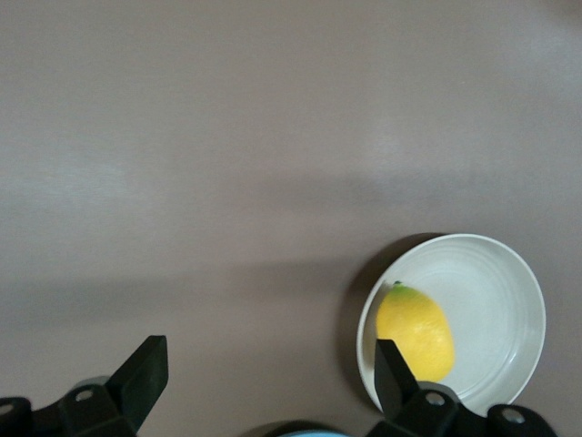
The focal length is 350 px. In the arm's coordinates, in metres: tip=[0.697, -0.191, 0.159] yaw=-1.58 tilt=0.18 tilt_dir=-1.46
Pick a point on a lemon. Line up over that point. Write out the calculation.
Lemon: at (416, 332)
Going straight down, the gripper lands at: (252, 279)
Offset right in the image ≈ 0.127 m
Offset up in the image ≈ -0.039 m
Image right, in the arm's axes = (cos(yaw), sin(yaw)) = (cos(-1.58), sin(-1.58)) = (-0.009, -1.000)
Image up, in the arm's axes = (-sin(yaw), cos(yaw)) = (1.000, -0.009)
Move = offset right * image right + offset up * image up = 0.127 * (-0.009, -1.000) + (-0.039) * (1.000, -0.009) = (-0.040, -0.127) m
Goal = tip + move = (0.697, -0.191) + (-0.040, -0.127) = (0.657, -0.318) m
Length of the move = sqrt((-0.040)^2 + (-0.127)^2) = 0.133 m
Already lined up (within 0.02 m)? 0.133 >= 0.02, so no
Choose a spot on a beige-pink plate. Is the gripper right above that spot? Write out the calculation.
Beige-pink plate: at (502, 290)
Going straight down, the gripper lands at: (252, 279)
Offset right in the image ≈ 0.250 m
Offset up in the image ≈ -0.026 m
Image right, in the arm's axes = (cos(yaw), sin(yaw)) = (cos(-1.58), sin(-1.58)) = (-0.009, -1.000)
Image up, in the arm's axes = (-sin(yaw), cos(yaw)) = (1.000, -0.009)
Move = offset right * image right + offset up * image up = 0.250 * (-0.009, -1.000) + (-0.026) * (1.000, -0.009) = (-0.028, -0.250) m
Goal = tip + move = (0.697, -0.191) + (-0.028, -0.250) = (0.669, -0.441) m
Length of the move = sqrt((-0.028)^2 + (-0.250)^2) = 0.252 m
Lined up (within 0.02 m)? 0.252 >= 0.02, so no
